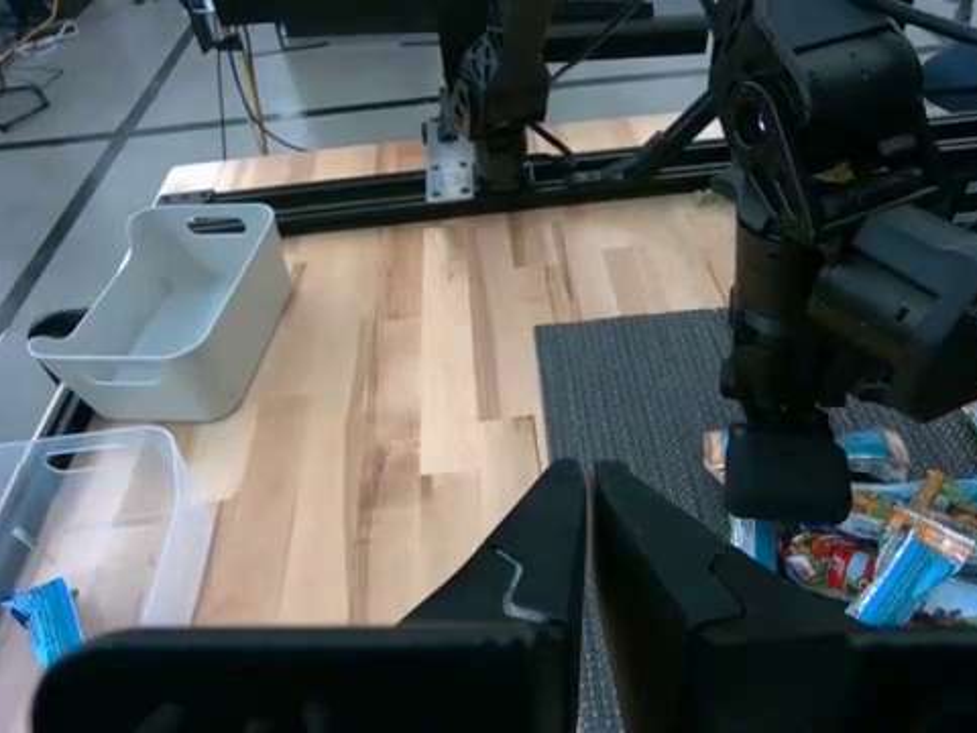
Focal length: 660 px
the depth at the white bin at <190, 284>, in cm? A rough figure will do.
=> roughly 64 cm
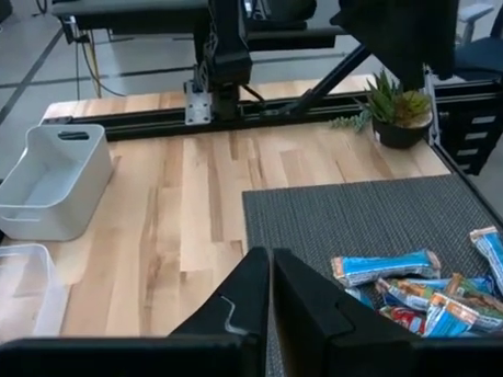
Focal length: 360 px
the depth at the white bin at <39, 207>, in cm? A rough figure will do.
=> roughly 47 cm
